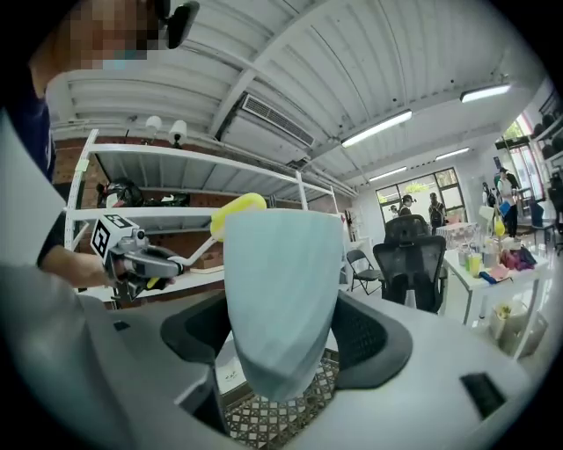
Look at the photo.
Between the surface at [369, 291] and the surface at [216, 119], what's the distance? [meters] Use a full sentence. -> The distance of the surface at [369, 291] from the surface at [216, 119] is about 3.359 m.
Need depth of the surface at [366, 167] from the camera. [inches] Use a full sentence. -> Looking through the camera, the surface at [366, 167] is about 133.4 in away.
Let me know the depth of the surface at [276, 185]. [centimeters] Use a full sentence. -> The camera sees the surface at [276, 185] at a depth of 165.5 cm.
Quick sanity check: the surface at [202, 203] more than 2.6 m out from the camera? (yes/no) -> no
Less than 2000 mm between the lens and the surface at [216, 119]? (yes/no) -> yes
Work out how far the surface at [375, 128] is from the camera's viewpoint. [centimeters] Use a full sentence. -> The camera sees the surface at [375, 128] at a depth of 145.9 cm.
